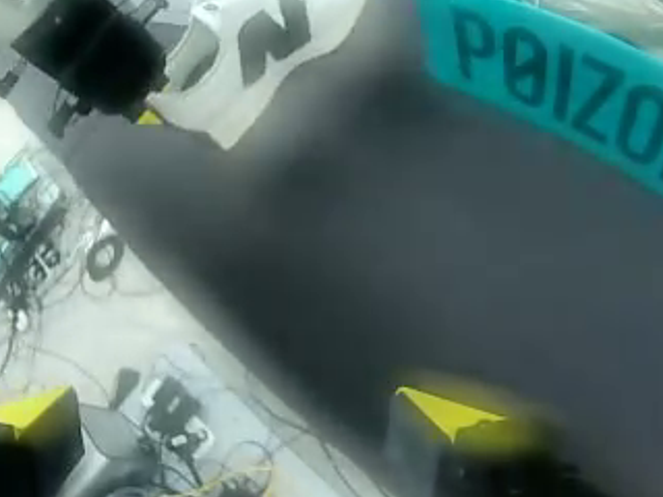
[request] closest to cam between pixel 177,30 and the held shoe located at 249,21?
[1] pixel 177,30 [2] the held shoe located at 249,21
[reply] 2
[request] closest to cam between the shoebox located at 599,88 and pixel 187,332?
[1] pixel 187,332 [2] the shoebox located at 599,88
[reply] 2
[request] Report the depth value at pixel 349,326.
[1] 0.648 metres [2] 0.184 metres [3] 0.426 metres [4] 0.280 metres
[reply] 3
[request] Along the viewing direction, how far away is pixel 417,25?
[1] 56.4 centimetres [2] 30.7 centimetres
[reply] 1
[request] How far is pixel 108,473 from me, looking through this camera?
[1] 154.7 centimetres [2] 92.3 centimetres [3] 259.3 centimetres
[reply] 2
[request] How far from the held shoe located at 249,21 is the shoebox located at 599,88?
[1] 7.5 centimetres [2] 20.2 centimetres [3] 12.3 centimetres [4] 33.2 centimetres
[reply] 4
